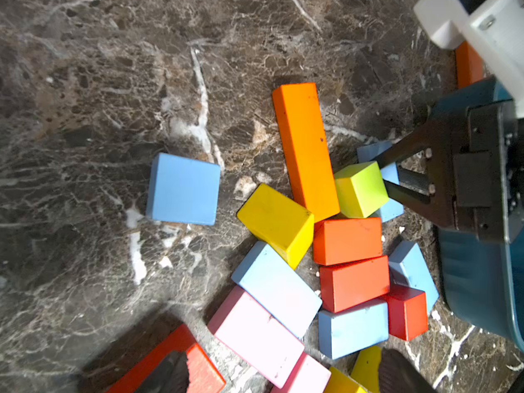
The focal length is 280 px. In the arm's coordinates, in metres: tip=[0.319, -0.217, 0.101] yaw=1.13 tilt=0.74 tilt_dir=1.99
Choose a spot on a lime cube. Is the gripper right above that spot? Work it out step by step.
Lime cube: at (359, 190)
Going straight down, the gripper lands at: (206, 303)
Gap right in the picture: about 0.096 m
Gap up in the picture: about 0.065 m
Picture right, in the arm's axes = (cos(yaw), sin(yaw)) = (cos(1.13), sin(1.13)) = (0.427, 0.904)
Picture up, in the arm's axes = (-sin(yaw), cos(yaw)) = (-0.904, 0.427)
Move = gap right * picture right + gap up * picture up = 0.096 * (0.427, 0.904) + 0.065 * (-0.904, 0.427) = (-0.018, 0.115) m
Target = tip + move = (0.319, -0.217) + (-0.018, 0.115) = (0.301, -0.102) m
Length of the move = sqrt((-0.018)^2 + 0.115^2) = 0.116 m
Lined up (within 0.02 m)? 0.116 >= 0.02, so no
